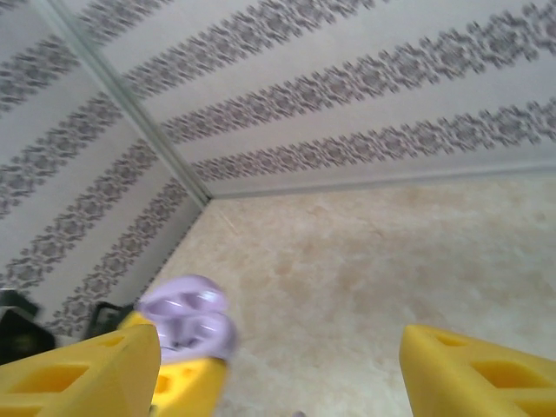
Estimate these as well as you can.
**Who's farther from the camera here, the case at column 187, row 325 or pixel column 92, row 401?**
The more distant is the case at column 187, row 325.

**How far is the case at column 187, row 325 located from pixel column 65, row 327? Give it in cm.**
roughly 70.1 centimetres

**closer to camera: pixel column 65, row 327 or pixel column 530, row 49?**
The nearer one is pixel column 530, row 49.

